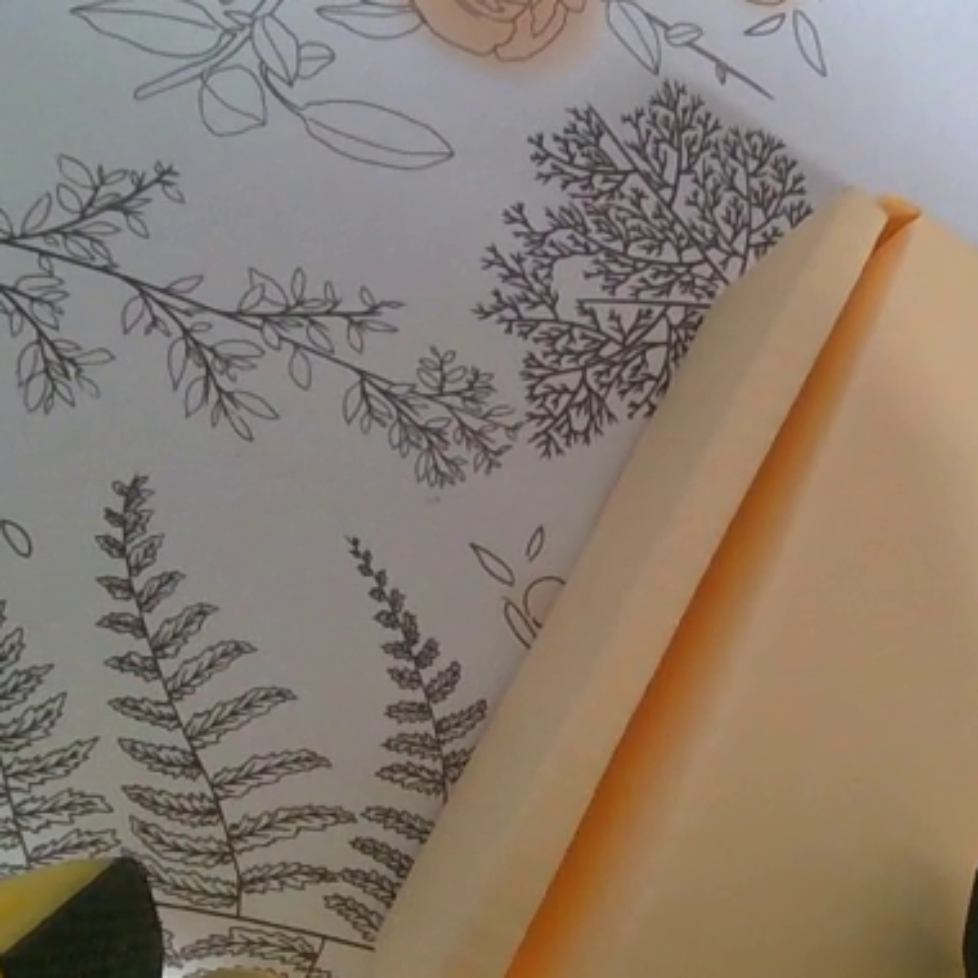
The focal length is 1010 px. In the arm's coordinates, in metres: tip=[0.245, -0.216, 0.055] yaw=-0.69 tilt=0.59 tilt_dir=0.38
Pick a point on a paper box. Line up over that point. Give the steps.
Paper box: pixel (945, 639)
Spot straight below the gripper: (560, 903)
Error right in the image ≈ 0.041 m
Error up in the image ≈ 0.024 m
Image right, in the arm's axes = (cos(yaw), sin(yaw)) = (cos(-0.69), sin(-0.69)) = (0.771, -0.637)
Image up, in the arm's axes = (-sin(yaw), cos(yaw)) = (0.637, 0.771)
Move = error right × image right + error up × image up = 0.041 × (0.771, -0.637) + 0.024 × (0.637, 0.771) = (0.047, -0.008) m
Goal = tip + move = (0.245, -0.216) + (0.047, -0.008) = (0.292, -0.224) m
Length of the move = √(0.047² + (-0.008)²) = 0.048 m
Lined up to begin with (within 0.02 m)? 0.048 ≥ 0.02, so no
